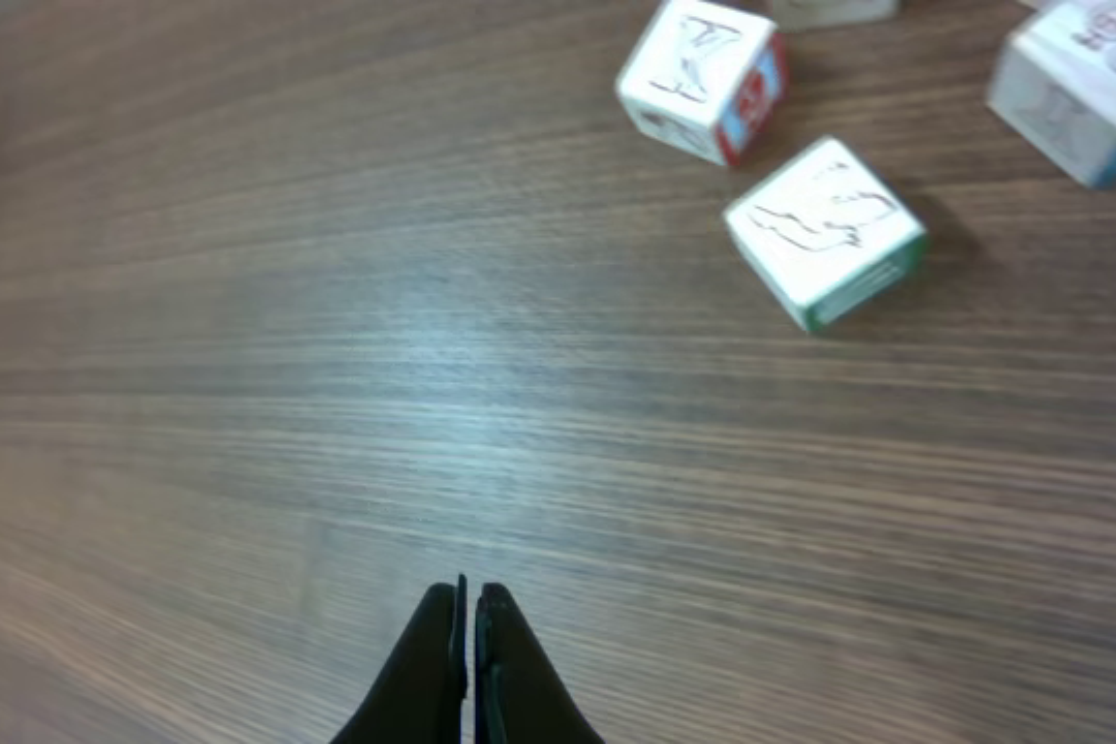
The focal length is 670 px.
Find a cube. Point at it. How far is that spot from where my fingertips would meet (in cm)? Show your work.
Where the fingertips would meet: pixel (467, 616), depth ≈ 9.5 cm
Cube: pixel (827, 230), depth ≈ 15.2 cm
Ahead = object depth − fingertip depth = 15.2 − 9.5 = 5.7 cm
Right of the fingertips ≈ 8.2 cm
Down from the fingertips ≈ -6.7 cm
Straight-line distance = √(ahead² + right² + down²) = √(5.7² + 8.2² + (-6.7)²) = 12.0 cm
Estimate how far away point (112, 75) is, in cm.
37.5
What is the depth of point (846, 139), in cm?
18.1
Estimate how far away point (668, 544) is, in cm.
18.8
